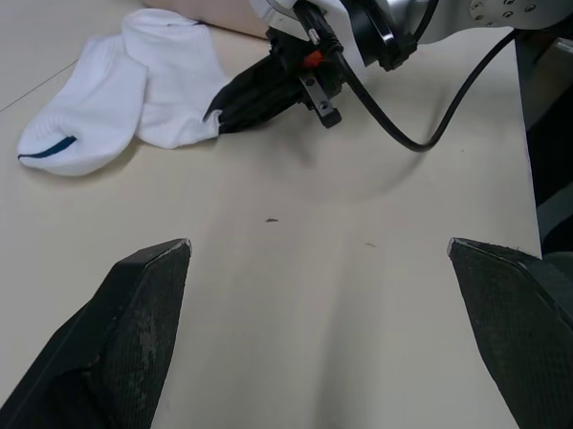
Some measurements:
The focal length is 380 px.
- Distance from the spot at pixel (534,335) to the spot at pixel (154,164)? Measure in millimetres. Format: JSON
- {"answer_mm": 247}
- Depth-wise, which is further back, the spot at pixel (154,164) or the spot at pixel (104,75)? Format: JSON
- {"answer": "spot at pixel (104,75)"}
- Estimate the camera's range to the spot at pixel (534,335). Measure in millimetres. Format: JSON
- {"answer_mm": 67}
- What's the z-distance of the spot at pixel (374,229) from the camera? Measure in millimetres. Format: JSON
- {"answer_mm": 233}
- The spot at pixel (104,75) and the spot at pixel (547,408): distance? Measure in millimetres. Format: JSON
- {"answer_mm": 349}
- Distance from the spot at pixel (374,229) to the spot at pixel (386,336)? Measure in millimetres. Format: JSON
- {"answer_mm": 68}
